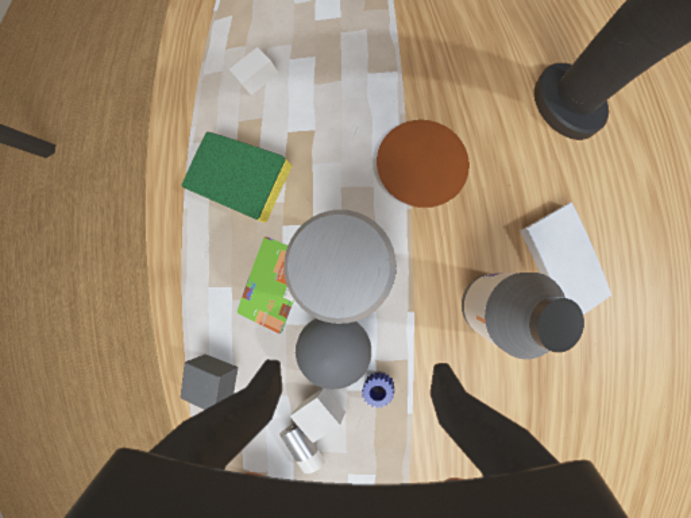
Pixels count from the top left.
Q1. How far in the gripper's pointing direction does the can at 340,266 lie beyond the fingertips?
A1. 0.111 meters

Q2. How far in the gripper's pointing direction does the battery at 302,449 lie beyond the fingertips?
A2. 0.146 meters

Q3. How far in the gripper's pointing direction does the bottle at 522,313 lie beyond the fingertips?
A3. 0.075 meters

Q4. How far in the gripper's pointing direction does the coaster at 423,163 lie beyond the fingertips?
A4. 0.234 meters

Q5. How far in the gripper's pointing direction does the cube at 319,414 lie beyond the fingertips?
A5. 0.149 meters

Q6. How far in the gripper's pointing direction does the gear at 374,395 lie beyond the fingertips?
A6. 0.169 meters

